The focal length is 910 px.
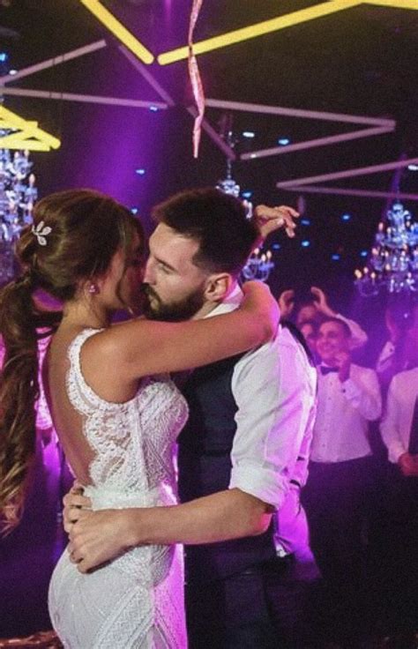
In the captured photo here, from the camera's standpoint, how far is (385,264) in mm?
12977

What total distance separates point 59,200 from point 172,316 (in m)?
0.38

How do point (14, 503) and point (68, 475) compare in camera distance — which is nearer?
point (14, 503)

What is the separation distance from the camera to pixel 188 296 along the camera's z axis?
2.13m

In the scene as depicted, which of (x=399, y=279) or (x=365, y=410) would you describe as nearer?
(x=365, y=410)

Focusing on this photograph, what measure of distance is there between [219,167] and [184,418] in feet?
30.5

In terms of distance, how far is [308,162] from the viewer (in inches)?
444

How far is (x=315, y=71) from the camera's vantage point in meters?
7.29

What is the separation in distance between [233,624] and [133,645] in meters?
0.27

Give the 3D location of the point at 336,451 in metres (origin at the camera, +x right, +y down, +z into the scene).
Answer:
(0.70, 0.70, 5.04)

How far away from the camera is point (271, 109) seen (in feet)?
20.3

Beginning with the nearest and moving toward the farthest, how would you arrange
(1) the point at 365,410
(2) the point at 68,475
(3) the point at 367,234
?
1. (1) the point at 365,410
2. (2) the point at 68,475
3. (3) the point at 367,234

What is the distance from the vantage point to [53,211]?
2016mm

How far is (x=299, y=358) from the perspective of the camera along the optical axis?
2.12 metres

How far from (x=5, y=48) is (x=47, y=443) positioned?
3.29m

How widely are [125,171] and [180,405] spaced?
32.9 ft

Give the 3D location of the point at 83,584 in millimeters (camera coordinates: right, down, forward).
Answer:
(-275, 568, 1995)

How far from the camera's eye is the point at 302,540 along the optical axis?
89.0 inches

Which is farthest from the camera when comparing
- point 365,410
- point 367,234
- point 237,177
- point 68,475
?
point 367,234

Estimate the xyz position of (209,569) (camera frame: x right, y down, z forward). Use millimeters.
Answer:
(1, 578, 2156)

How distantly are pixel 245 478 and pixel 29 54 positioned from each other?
235 inches

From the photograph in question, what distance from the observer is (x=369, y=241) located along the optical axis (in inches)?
744
